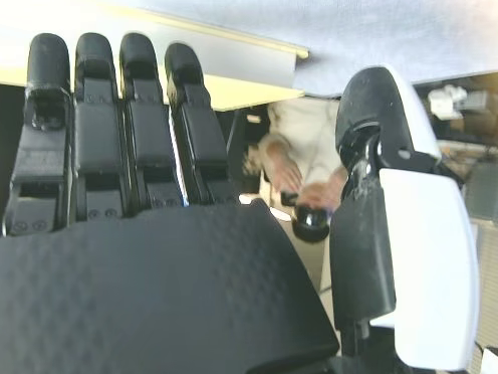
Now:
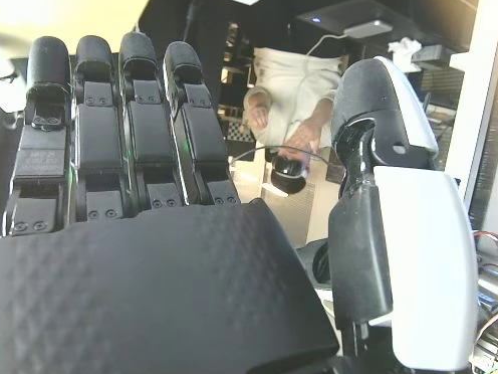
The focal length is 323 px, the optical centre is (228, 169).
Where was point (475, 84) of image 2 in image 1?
out of view
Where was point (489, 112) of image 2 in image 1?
out of view
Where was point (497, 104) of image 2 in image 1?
out of view
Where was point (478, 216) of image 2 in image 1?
out of view
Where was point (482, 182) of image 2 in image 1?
out of view
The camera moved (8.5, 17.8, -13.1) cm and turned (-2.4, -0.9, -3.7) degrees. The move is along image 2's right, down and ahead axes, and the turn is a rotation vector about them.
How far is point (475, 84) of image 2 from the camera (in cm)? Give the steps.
In image 1: out of view, so can't triangulate
Depth ≈ 46.4 cm
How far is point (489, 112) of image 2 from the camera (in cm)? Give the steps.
In image 1: out of view, so can't triangulate
Depth ≈ 40.2 cm
